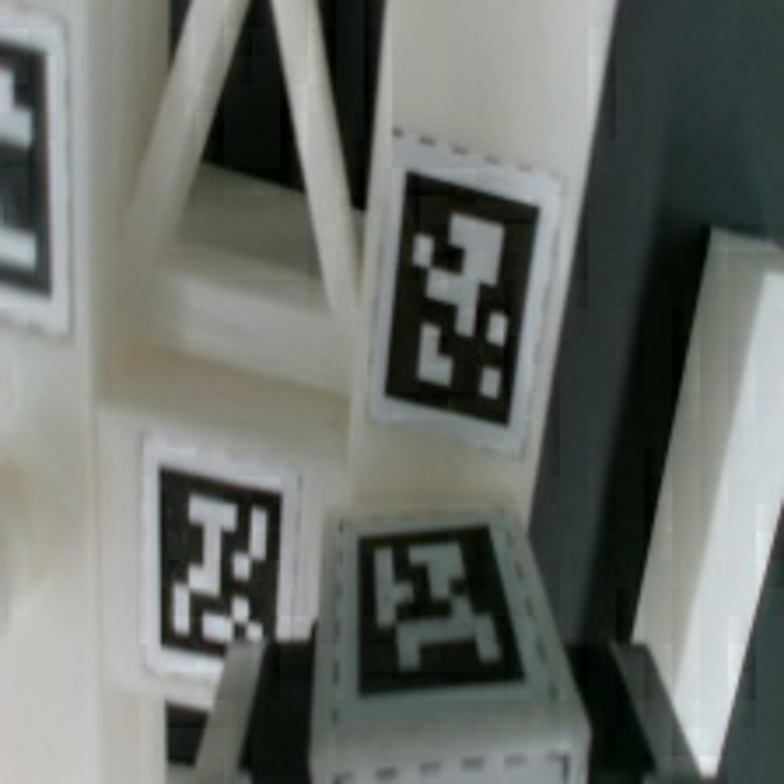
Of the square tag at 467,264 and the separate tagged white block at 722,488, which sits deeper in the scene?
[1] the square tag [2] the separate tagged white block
[2]
